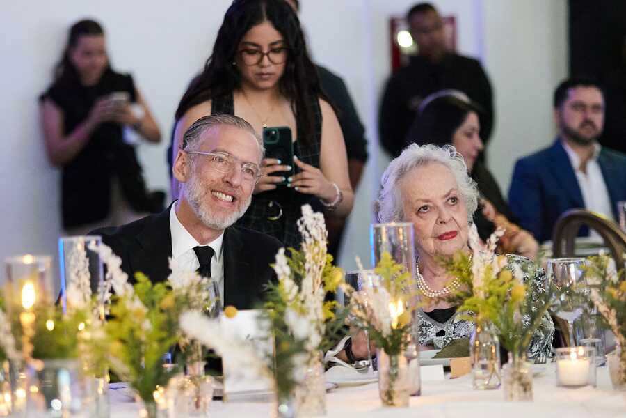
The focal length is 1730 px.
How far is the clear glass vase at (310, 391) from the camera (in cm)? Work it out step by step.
Opposite edges: (311, 359), (312, 417)
True size ≈ 11.2 cm
Apparent size = √((312 - 311)² + (417 - 359)²) = 58 px
Distance from the camera = focal length · true size / apparent size = 1730 · 11.2 / 58 = 334.1 cm
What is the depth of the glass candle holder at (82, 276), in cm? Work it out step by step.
Opposite edges: (97, 235), (101, 318)
True size ≈ 16.2 cm
Apparent size = √((101 - 97)² + (318 - 235)²) = 83 px
Distance from the camera = focal length · true size / apparent size = 1730 · 16.2 / 83 = 337.7 cm
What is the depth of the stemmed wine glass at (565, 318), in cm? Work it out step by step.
Opposite edges: (565, 257), (565, 345)
True size ≈ 20.5 cm
Apparent size = 345 - 257 = 88 px
Distance from the camera = focal length · true size / apparent size = 1730 · 20.5 / 88 = 403.0 cm
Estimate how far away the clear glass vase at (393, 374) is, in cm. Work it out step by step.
Opposite edges: (382, 349), (385, 406)
True size ≈ 11.4 cm
Apparent size = √((385 - 382)² + (406 - 349)²) = 57 px
Distance from the camera = focal length · true size / apparent size = 1730 · 11.4 / 57 = 346.0 cm
